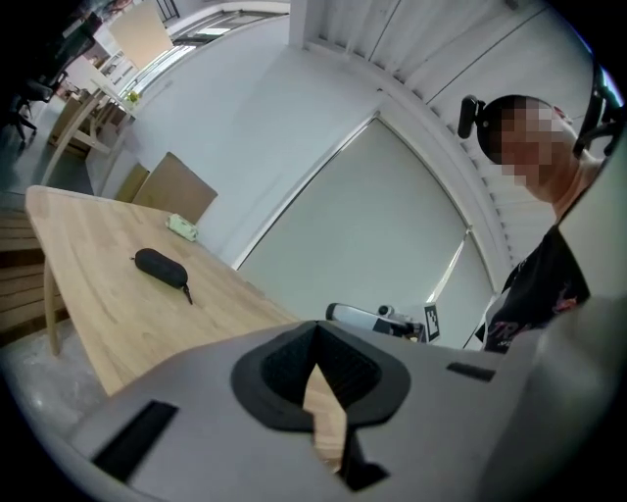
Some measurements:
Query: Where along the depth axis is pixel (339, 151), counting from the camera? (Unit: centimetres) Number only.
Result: 103.6
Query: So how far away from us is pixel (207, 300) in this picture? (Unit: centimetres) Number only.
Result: 39.0
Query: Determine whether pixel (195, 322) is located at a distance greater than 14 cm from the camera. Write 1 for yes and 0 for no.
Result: 1
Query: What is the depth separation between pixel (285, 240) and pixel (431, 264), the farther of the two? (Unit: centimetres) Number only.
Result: 19.1
